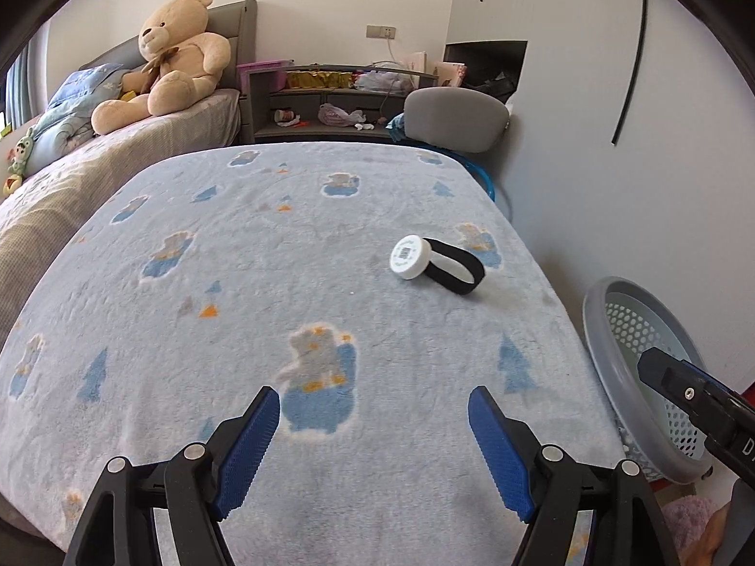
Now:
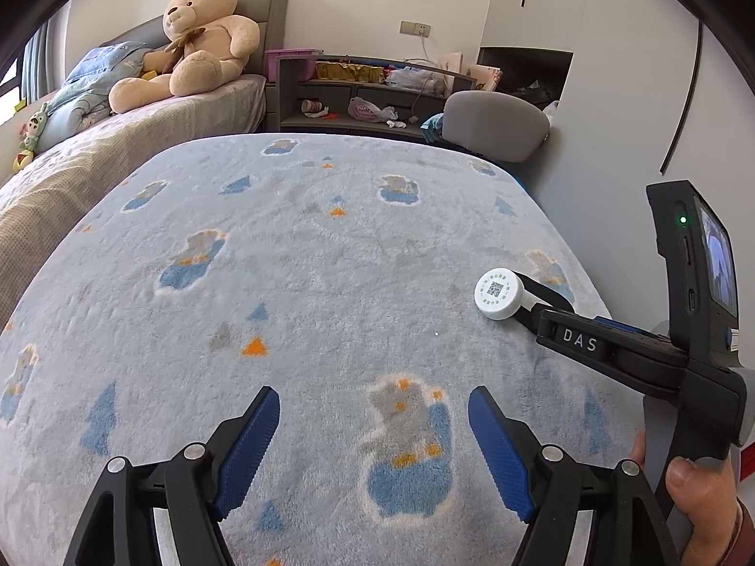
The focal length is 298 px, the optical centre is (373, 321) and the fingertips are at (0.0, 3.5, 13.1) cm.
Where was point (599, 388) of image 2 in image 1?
[520, 335]
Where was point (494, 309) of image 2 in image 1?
[403, 269]
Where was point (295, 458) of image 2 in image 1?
[230, 386]
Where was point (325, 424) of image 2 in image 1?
[254, 361]
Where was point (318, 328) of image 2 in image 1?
[257, 294]
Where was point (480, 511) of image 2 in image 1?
[379, 433]
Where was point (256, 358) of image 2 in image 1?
[209, 319]
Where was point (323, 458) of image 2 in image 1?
[250, 385]
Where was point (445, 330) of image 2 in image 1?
[360, 289]
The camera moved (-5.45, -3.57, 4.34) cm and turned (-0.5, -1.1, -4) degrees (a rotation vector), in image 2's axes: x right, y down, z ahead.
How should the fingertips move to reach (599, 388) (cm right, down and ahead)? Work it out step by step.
Same point in image 1: (520, 335)
Lens distortion: too large to triangulate
Depth by eye ≈ 18.7 cm
Right of the camera ≈ 18.4 cm
Down from the camera ≈ 5.4 cm
Offset = (right, down, depth) - fingertips = (18.4, 5.4, 18.7) - (0.0, 3.5, 13.1) = (18.4, 1.9, 5.6) cm
Is that point where the fingertips would close? no
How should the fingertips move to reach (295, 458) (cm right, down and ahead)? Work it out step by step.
Same point in image 1: (230, 386)
Lens distortion: too large to triangulate
Depth by eye ≈ 13.8 cm
Right of the camera ≈ -4.1 cm
Down from the camera ≈ 7.0 cm
Offset = (right, down, depth) - fingertips = (-4.1, 7.0, 13.8) - (0.0, 3.5, 13.1) = (-4.1, 3.5, 0.7) cm
Is that point where the fingertips would close? no
